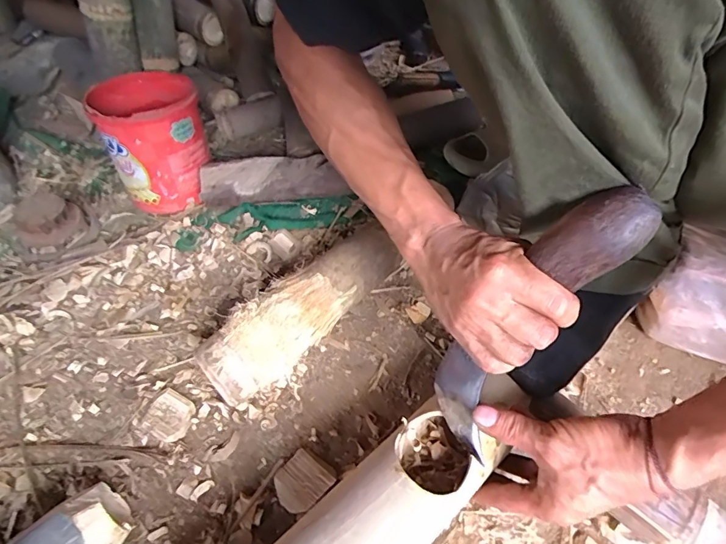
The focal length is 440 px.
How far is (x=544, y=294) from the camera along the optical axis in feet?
0.95

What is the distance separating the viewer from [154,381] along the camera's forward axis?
472 mm

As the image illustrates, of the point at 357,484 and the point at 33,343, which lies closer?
the point at 357,484

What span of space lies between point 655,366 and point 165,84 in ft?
2.45

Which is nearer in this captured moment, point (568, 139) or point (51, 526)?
point (568, 139)

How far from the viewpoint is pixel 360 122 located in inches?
14.68

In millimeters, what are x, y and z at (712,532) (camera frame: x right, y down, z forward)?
(246, 184, 313)

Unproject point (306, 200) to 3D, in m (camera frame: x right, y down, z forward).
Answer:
(-0.081, -0.102, 0.639)

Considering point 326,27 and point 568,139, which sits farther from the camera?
point 326,27

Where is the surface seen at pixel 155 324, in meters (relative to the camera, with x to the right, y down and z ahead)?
(-0.248, 0.063, 0.531)

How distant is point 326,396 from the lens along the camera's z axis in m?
0.47

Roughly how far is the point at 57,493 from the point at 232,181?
1.326ft

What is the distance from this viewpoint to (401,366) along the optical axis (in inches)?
19.15

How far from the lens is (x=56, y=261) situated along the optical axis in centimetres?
56.7

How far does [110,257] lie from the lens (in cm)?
57.8

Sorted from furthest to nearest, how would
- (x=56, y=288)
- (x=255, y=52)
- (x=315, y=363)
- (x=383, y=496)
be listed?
(x=255, y=52) → (x=56, y=288) → (x=315, y=363) → (x=383, y=496)

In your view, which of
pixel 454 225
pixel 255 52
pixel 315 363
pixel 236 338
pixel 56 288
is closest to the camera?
pixel 454 225

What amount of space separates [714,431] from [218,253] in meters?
0.53

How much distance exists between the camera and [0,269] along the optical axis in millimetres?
568

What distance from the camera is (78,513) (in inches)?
13.48

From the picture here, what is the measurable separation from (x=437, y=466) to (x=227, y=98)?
746 mm

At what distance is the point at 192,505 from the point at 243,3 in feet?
2.62

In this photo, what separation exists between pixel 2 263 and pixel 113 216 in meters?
0.14
